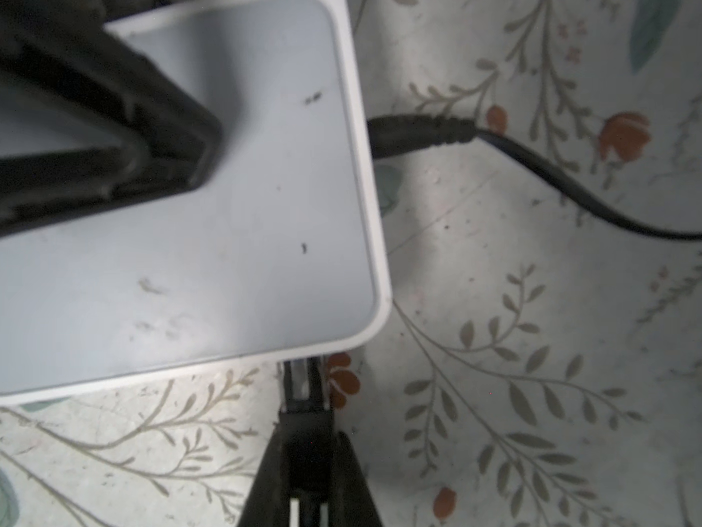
how far is it the switch at (160, 256) to the spot at pixel (473, 6)
Give it in inches. A rough figure will do. Reply in plain English.
Answer: 4 in or so.
Camera-to-spot at pixel (537, 99) range, in inches? A rough figure will do. Reply in plain English.
Answer: I'd estimate 3 in.
What's the length of the vector from the black power lead at (420, 132) to the spot at pixel (236, 424), in inches? A rough figure will do. Reply in plain English.
Answer: Just about 4 in.
